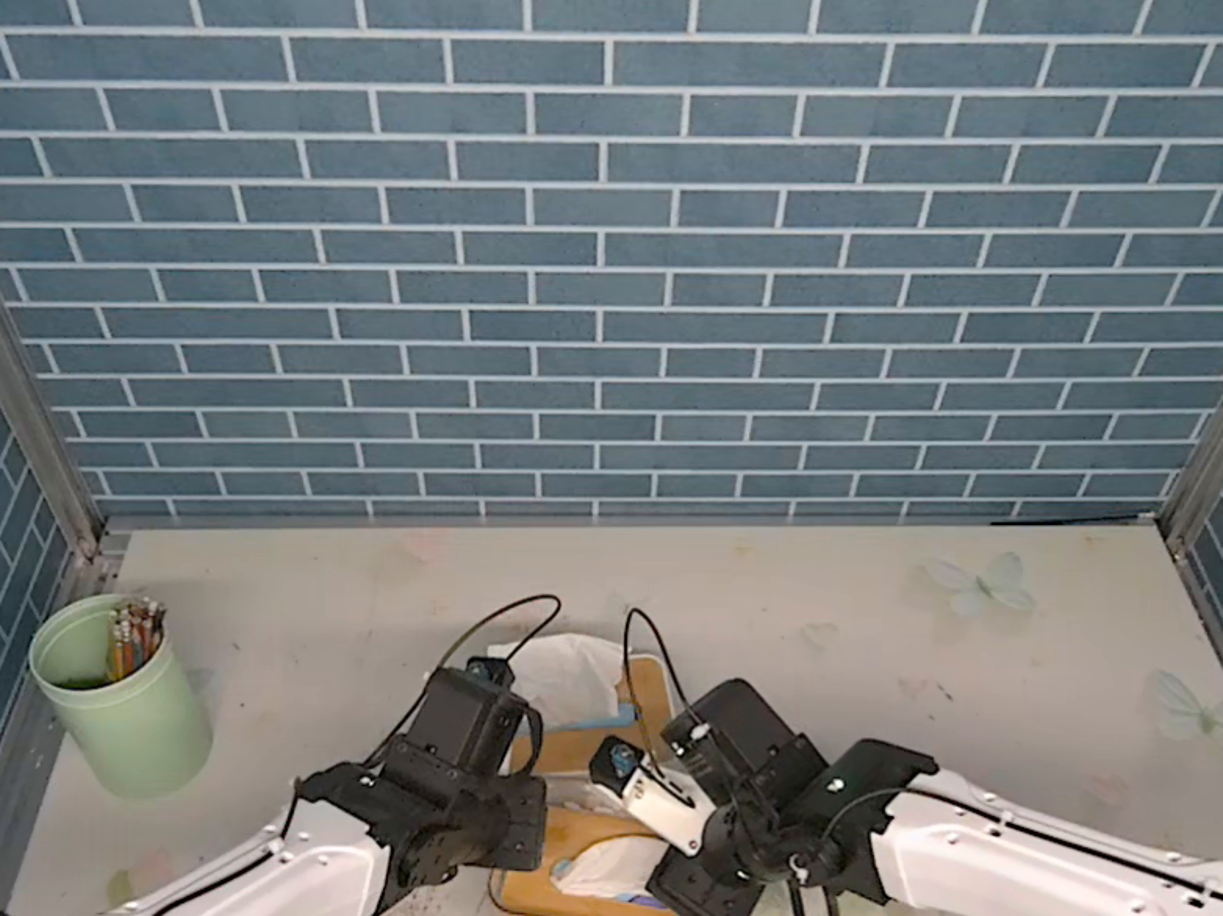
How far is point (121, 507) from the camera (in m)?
1.256
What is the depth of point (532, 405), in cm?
114.9
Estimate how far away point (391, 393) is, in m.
1.136
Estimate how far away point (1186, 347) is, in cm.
110.7
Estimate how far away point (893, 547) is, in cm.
123.6
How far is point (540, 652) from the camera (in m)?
0.951
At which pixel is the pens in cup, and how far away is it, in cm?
(133, 630), 90.6 cm
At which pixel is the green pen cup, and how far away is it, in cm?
(143, 730), 92.6 cm
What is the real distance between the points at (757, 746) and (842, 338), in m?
0.551
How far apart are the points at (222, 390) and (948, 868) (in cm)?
85.2
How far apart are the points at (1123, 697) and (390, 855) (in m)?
0.776
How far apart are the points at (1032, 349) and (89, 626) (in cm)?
89.6
